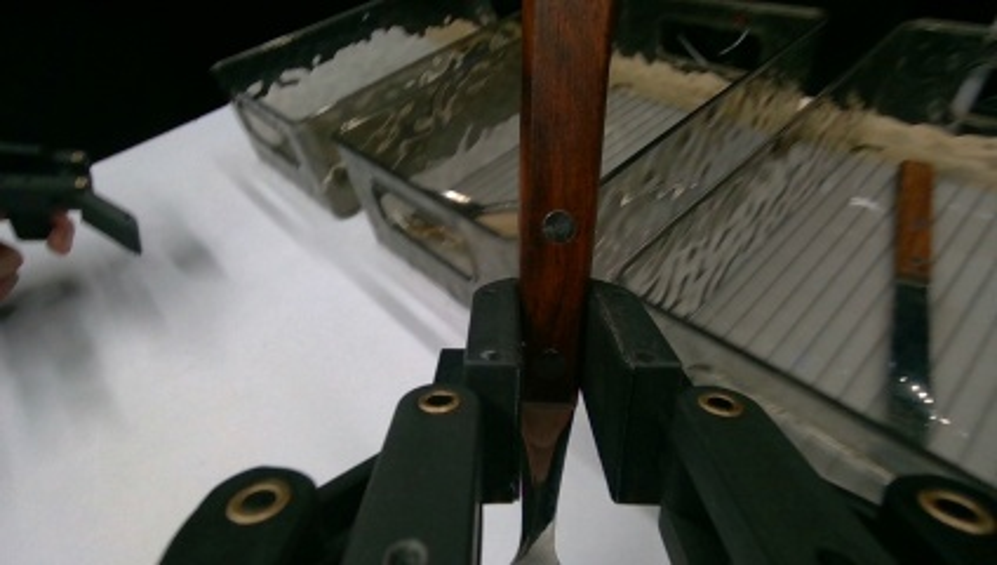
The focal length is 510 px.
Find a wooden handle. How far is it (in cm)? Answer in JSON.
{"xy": [565, 24], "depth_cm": 7.1}
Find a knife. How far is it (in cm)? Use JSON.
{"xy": [911, 401], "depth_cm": 20.5}
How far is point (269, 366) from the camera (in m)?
0.275
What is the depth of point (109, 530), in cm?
22.3
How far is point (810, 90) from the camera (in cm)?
33.5
